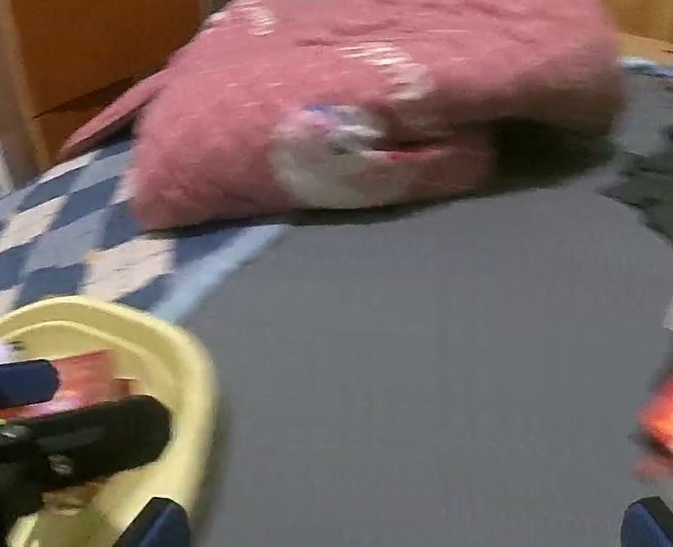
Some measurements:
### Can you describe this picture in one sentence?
A gripper's dark parts show at the edges of a view of a grey surface with a bundled pink fuzzy fabric, a blue and white checked cloth and a yellow container holding some items.

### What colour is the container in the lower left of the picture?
Pale yellow

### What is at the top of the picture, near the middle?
It is a bundled-up piece of fuzzy fabric with white patterns on it.

### How far from the spot at pixel <573, 529> is the spot at pixel <665, 429>, in centimetres? Tell me briefly.
roughly 7.3 centimetres

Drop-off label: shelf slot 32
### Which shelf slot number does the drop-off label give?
Slot 32

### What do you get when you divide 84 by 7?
12

